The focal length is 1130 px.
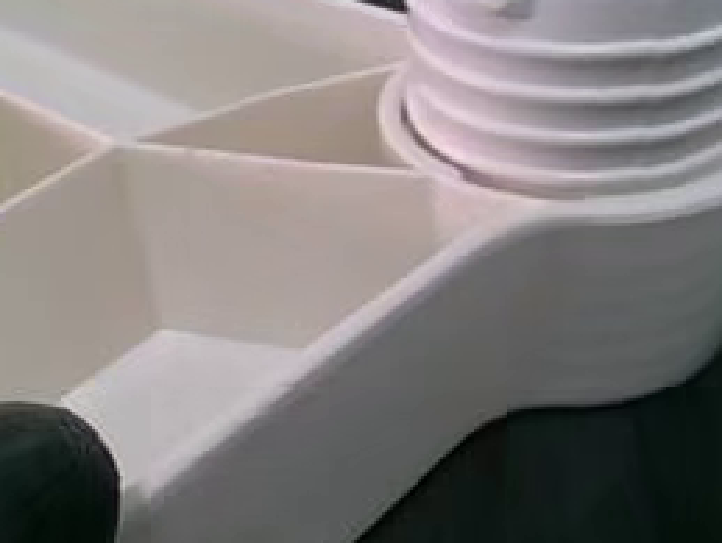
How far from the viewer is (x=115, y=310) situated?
0.156 m

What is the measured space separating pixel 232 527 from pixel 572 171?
2.15 inches

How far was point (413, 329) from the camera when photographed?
11.4 centimetres

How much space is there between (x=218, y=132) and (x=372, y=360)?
60 millimetres

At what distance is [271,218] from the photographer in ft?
0.475

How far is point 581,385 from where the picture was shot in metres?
0.141

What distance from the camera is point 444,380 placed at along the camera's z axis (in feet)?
0.400

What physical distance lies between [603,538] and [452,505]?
19 mm

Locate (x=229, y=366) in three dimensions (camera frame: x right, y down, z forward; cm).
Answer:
(-1.8, 1.3, 15.6)

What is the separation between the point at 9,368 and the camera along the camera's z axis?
0.142 meters

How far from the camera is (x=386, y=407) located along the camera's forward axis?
0.115m

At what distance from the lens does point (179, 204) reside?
0.491 feet

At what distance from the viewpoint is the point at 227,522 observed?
104 millimetres

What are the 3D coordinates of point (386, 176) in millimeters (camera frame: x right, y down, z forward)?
(3, -11, 132)

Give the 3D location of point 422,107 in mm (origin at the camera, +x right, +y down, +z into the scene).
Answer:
(7, -19, 132)

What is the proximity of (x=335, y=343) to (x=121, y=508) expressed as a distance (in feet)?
0.084

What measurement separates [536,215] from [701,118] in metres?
0.021

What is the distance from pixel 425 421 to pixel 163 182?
5.0cm
